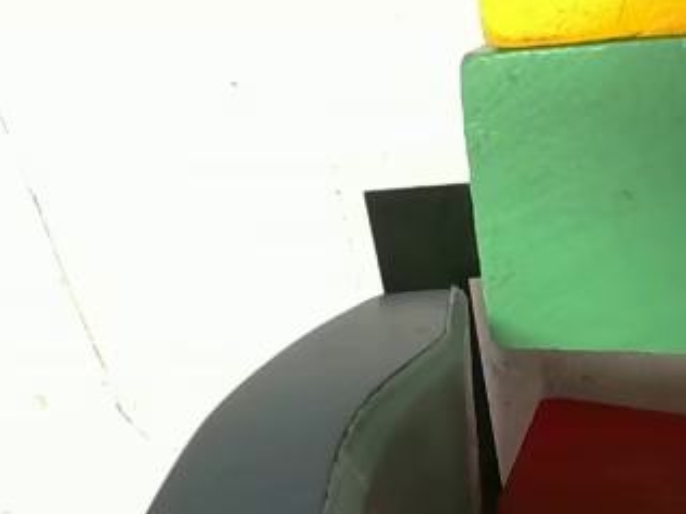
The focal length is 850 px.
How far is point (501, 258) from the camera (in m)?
0.116
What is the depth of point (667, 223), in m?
0.107
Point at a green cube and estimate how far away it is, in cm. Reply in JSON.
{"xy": [628, 160], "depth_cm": 10.5}
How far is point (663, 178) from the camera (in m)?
0.104
